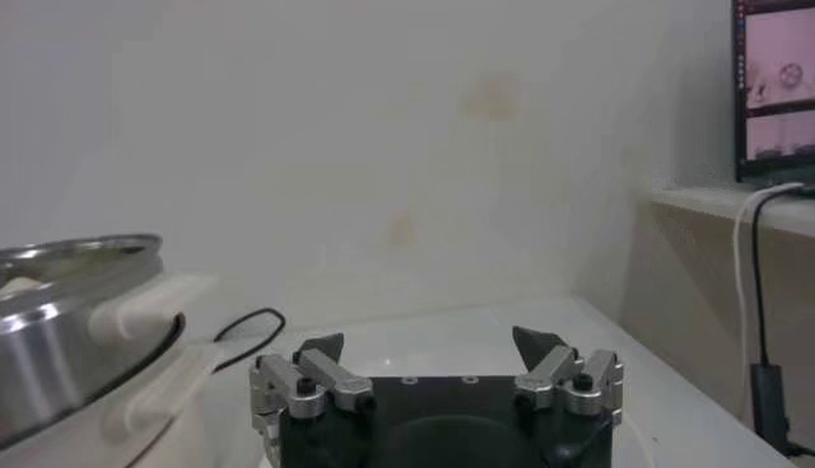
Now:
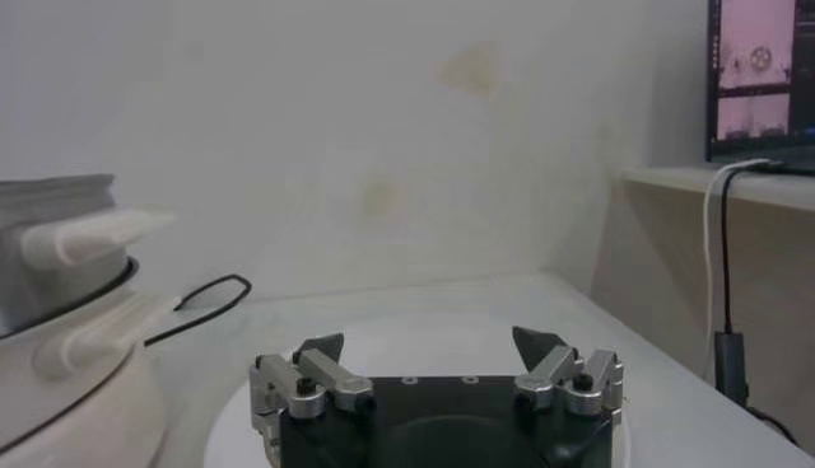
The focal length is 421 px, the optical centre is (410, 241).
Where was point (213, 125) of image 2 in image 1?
[245, 167]
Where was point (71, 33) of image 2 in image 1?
[117, 91]
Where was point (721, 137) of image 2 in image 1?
[751, 158]
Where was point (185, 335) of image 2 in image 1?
[225, 369]
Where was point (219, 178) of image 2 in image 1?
[252, 217]
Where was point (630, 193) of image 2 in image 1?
[658, 216]
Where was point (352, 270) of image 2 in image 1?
[380, 300]
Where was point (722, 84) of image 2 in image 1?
[750, 104]
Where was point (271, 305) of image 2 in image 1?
[305, 337]
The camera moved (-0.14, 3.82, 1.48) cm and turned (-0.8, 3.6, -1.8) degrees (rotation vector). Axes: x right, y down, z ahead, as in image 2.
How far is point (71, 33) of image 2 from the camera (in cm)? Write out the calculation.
Same point in image 1: (117, 91)
Lens distortion: small
Corrected for the turn = (117, 91) rotated by (0.8, -3.6, 1.8) degrees = (79, 67)
Shift in y = 67 − 33 = 34 px
Pixels from centre = 67 − 241 = -174 px
Depth = (focal length × move down − pixels from centre × move ahead) / shift = (421 × 3.82 − (-174) × 1.48) / 34 = (1608.22 − (-257.52)) / 34 = 1865.74 / 34 = 54.9 cm
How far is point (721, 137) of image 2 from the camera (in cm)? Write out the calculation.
Same point in image 1: (751, 158)
Lens distortion: small
Corrected for the turn = (751, 158) rotated by (0.8, -3.6, 1.8) degrees = (712, 166)
Shift in y = 166 − 137 = 29 px
Pixels from centre = 166 − 241 = -75 px
Depth = (focal length × move down − pixels from centre × move ahead) / shift = (421 × 3.82 − (-75) × 1.48) / 29 = (1608.22 − (-111)) / 29 = 1719.22 / 29 = 59.3 cm
